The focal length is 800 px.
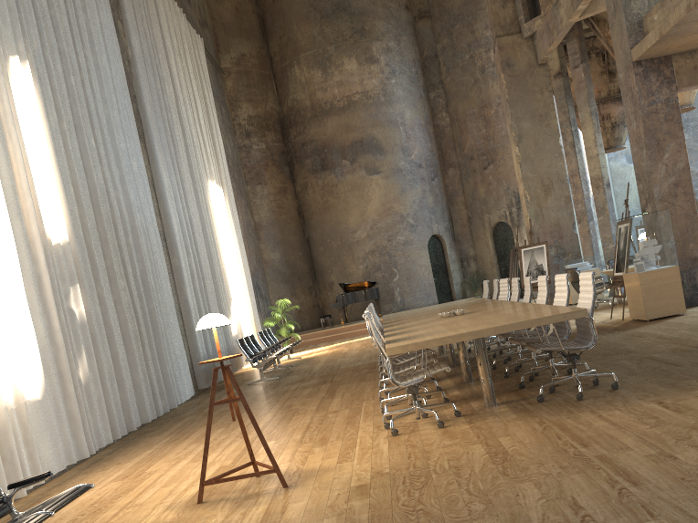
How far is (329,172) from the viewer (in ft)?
86.3

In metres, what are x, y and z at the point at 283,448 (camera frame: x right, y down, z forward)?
(-0.58, 1.66, 7.03)

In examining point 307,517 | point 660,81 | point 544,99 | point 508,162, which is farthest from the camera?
point 508,162

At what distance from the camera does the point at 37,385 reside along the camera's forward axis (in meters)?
7.77

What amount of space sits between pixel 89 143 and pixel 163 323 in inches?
116

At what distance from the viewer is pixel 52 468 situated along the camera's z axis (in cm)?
761

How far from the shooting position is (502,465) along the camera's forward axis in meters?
4.85

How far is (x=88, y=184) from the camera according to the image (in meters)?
10.6

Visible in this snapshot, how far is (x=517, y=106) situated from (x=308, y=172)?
923cm

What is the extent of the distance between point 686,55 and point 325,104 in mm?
15179

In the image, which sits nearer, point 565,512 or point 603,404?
point 565,512

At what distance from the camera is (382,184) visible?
25944 mm

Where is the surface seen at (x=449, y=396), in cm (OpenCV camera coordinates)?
(103, 138, 809)

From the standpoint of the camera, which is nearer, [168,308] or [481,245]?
[168,308]

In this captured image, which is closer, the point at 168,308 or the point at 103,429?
the point at 103,429

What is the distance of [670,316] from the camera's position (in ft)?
37.8

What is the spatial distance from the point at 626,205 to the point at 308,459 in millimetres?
8307

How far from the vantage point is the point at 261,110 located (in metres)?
27.1

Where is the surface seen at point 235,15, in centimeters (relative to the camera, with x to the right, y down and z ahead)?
(-361, -784, 2700)

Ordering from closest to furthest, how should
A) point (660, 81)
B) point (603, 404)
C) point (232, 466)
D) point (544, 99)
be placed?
1. point (603, 404)
2. point (232, 466)
3. point (660, 81)
4. point (544, 99)

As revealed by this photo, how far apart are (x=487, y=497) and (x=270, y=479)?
83.4 inches

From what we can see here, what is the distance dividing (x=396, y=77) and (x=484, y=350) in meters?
20.5

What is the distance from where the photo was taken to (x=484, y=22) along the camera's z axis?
86.0 ft
